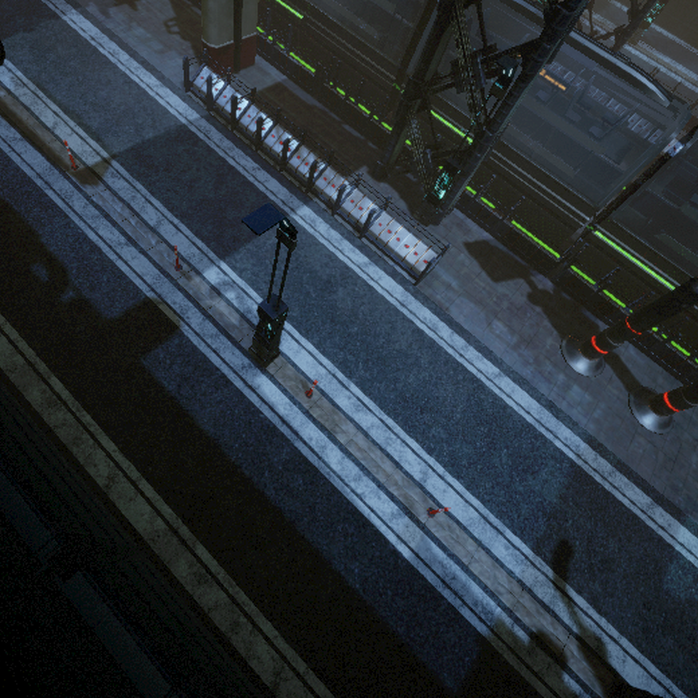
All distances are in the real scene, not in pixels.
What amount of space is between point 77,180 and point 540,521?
51.1 ft

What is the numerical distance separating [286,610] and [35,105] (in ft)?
52.6

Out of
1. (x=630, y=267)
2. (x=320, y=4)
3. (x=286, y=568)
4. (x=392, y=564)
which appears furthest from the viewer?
(x=320, y=4)

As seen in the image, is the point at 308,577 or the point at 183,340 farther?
the point at 183,340

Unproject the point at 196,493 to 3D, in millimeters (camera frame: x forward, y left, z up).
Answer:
(9337, 3321, -3095)

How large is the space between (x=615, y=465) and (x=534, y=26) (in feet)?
76.1

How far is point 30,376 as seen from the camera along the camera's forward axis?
30.7 feet

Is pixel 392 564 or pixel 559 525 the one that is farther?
pixel 559 525

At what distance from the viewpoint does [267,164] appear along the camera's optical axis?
550 inches

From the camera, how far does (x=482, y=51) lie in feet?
36.0

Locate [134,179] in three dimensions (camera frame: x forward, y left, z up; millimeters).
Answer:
(12342, 6530, 5178)

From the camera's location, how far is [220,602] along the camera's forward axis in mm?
8672

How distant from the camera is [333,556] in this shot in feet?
31.4

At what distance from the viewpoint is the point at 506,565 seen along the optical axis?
10516mm

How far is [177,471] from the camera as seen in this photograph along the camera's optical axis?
9402 mm

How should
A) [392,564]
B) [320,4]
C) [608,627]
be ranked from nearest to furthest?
[392,564] → [608,627] → [320,4]

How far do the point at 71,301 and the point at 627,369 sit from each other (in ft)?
53.0

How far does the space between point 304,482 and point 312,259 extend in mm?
6364

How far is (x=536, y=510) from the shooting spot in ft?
36.9

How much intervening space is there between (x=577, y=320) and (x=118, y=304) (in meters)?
13.9

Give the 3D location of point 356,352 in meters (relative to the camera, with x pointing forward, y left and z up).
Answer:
(11.81, -0.17, -0.06)

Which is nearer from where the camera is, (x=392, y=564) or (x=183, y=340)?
(x=392, y=564)

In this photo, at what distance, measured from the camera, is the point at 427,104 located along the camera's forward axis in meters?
12.8
